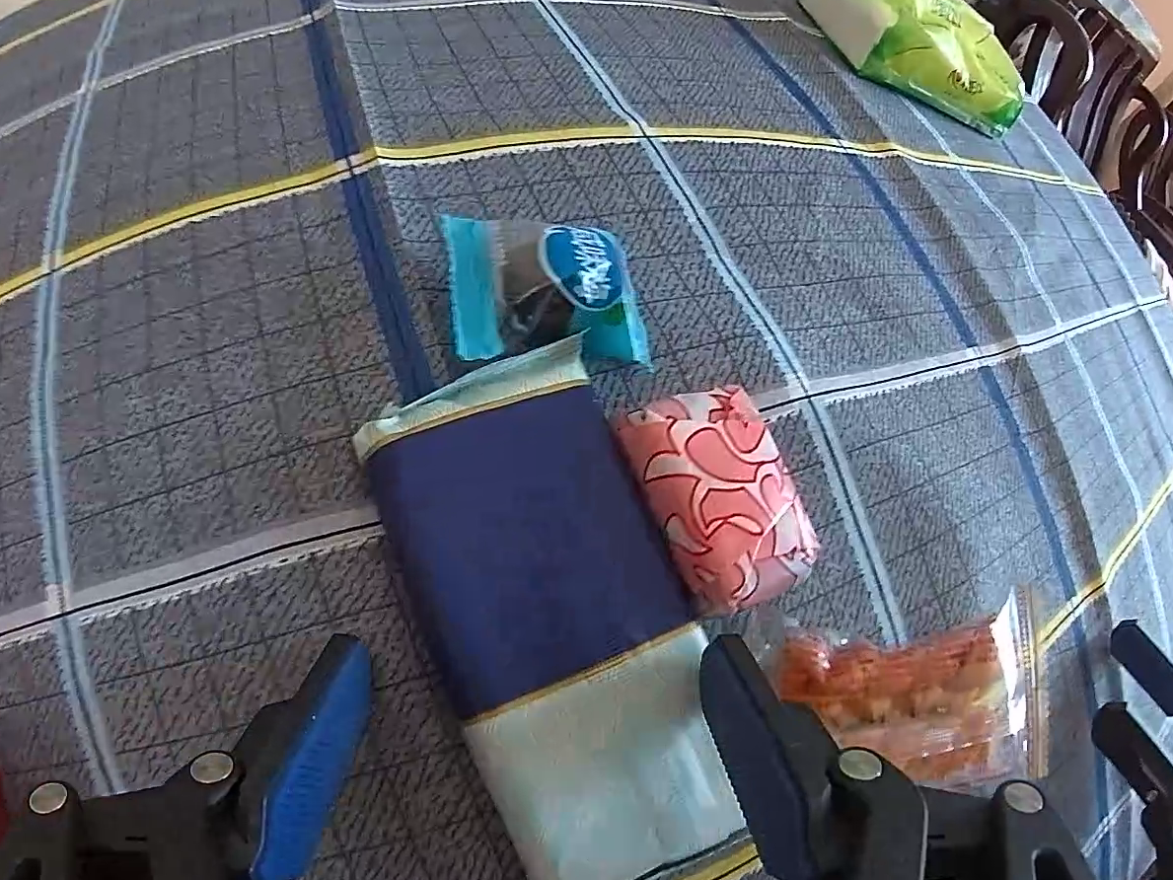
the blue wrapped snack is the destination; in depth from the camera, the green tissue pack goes closer
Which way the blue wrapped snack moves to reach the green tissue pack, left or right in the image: right.
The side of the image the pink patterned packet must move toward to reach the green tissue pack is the right.
